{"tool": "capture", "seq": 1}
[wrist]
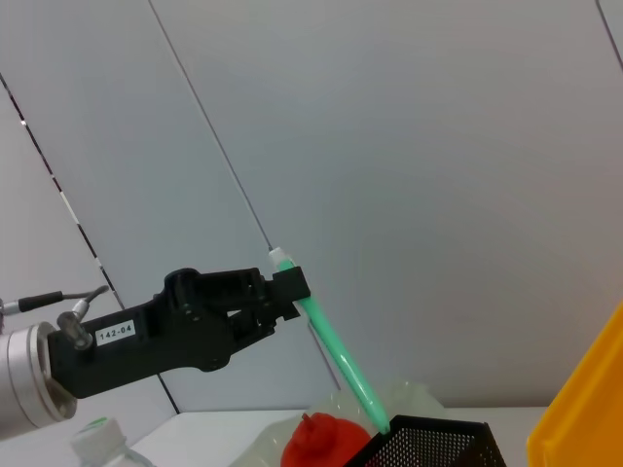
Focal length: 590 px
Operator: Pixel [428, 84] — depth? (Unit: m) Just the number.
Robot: 0.479
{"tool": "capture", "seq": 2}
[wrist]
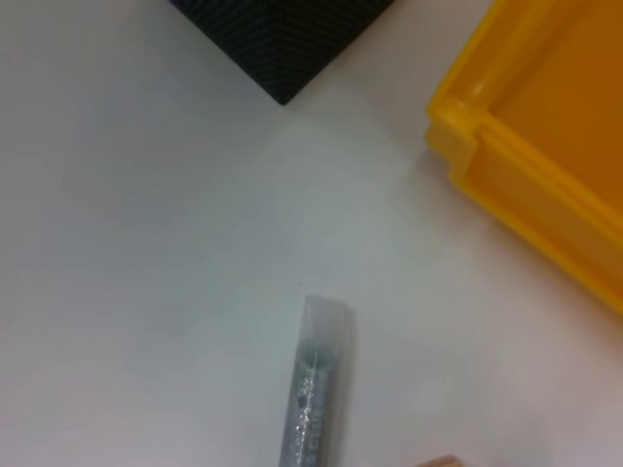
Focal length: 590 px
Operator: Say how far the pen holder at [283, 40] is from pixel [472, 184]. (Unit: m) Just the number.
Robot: 0.071
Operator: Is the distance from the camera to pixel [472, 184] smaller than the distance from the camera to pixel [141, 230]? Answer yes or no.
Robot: Yes.
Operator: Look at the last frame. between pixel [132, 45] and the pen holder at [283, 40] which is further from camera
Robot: pixel [132, 45]
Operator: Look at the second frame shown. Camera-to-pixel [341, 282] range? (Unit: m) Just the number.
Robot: 0.207
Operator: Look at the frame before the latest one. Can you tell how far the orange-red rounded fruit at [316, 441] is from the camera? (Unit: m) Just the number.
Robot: 0.504
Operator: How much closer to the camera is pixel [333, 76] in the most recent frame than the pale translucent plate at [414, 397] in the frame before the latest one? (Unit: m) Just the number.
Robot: 0.306
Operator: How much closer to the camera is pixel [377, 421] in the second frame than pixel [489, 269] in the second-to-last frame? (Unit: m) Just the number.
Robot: 0.310
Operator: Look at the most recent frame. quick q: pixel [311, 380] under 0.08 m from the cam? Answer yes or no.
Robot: No.
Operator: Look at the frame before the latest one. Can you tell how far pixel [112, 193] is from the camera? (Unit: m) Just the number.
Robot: 0.860
